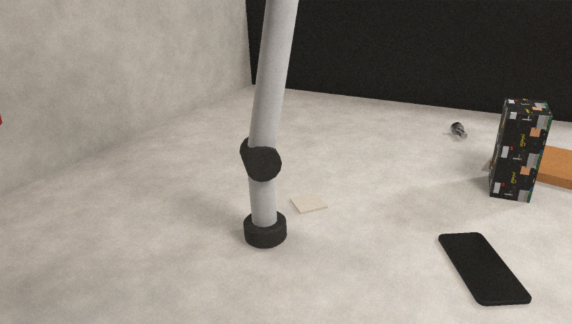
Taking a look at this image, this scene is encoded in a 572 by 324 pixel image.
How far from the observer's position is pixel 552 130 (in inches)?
40.60

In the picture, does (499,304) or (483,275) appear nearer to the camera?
(499,304)

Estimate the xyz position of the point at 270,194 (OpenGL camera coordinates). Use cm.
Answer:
(-2.5, -5.0, -61.5)

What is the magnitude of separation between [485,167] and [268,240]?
1.744ft

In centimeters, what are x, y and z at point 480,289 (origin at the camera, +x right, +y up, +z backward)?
(26.2, -17.2, -53.4)

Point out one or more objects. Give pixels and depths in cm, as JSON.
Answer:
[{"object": "phone", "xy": [483, 270], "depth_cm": 56.7}, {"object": "tile", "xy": [308, 203], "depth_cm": 75.0}, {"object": "bolt", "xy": [459, 129], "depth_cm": 100.5}, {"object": "box", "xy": [519, 148], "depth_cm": 69.9}]

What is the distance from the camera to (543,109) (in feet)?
2.265

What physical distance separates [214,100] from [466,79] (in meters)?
0.805

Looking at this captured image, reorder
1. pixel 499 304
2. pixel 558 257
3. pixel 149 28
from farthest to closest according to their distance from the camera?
pixel 149 28
pixel 558 257
pixel 499 304

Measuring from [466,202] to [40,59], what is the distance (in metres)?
0.916

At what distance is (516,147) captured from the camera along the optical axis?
699mm

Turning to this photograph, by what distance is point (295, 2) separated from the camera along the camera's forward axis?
50.6 centimetres

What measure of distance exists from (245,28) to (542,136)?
1.067 metres

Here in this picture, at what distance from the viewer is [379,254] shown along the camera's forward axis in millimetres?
618

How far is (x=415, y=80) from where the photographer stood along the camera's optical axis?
4.060 feet

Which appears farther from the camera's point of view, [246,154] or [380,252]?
[380,252]

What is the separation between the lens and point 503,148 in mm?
709

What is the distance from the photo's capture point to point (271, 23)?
511 mm
